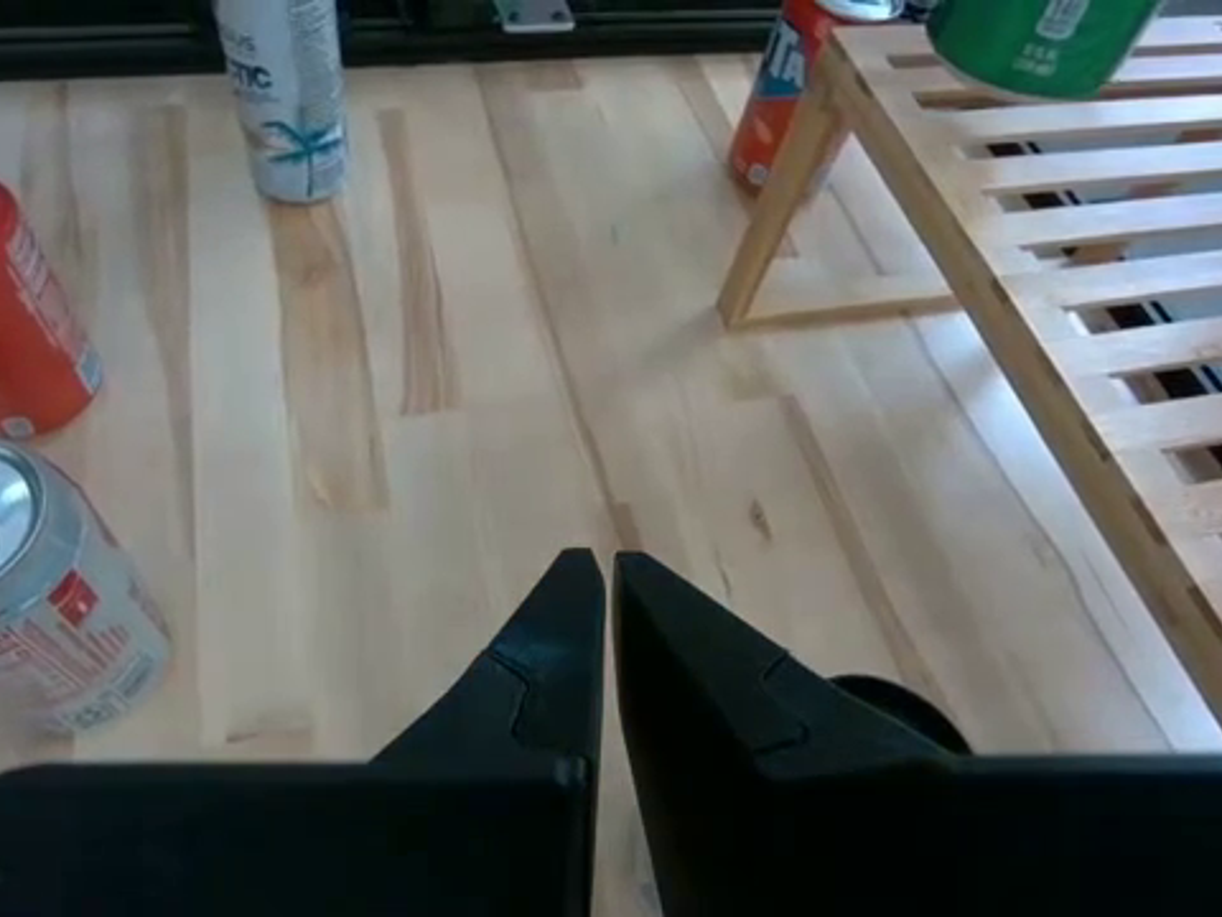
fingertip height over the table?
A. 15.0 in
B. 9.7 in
B
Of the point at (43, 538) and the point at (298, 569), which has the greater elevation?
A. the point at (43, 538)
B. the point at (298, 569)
A
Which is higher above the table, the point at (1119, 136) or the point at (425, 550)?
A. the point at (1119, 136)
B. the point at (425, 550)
A
